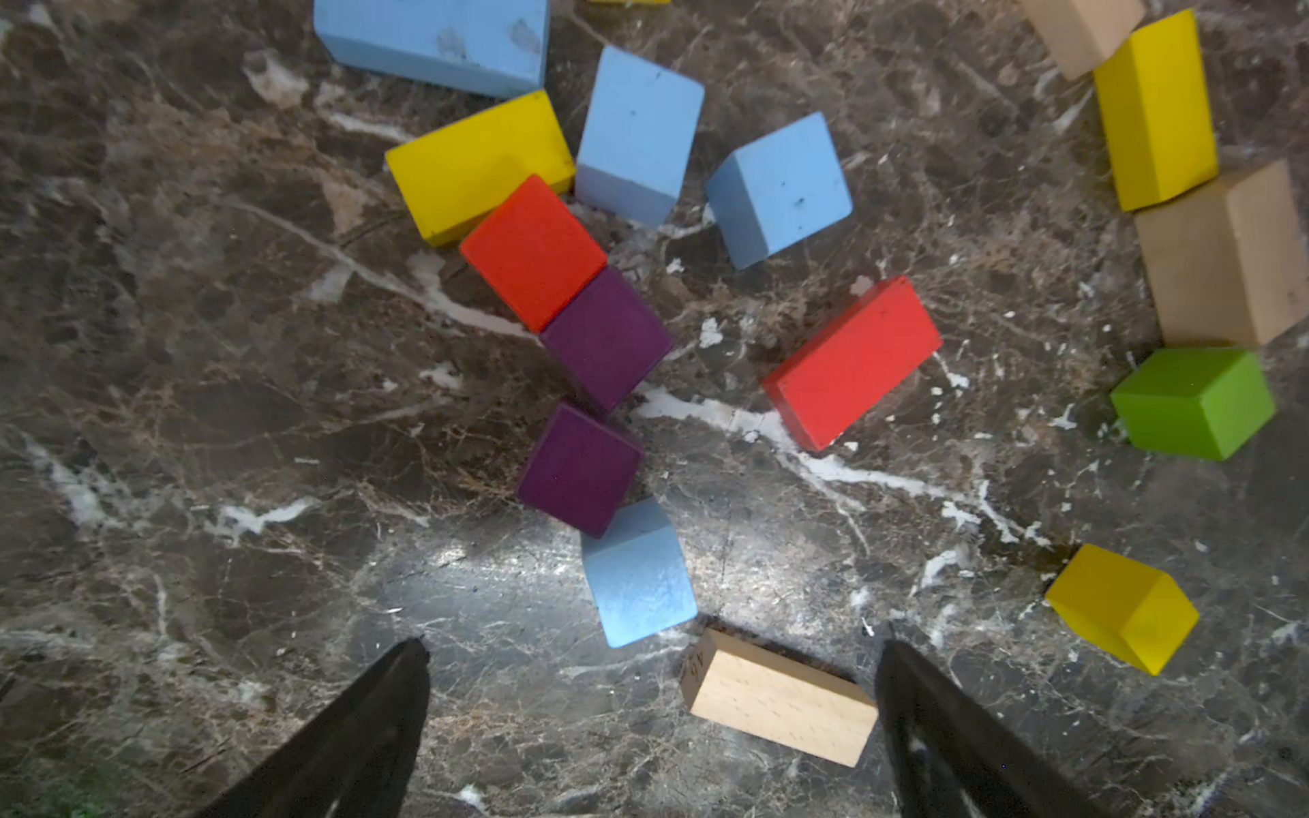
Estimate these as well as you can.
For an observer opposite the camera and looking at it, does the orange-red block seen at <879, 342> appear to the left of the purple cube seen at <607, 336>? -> yes
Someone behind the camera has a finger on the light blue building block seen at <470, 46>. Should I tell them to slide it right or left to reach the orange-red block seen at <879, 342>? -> right
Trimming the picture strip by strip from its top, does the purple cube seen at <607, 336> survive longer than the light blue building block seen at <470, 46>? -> yes
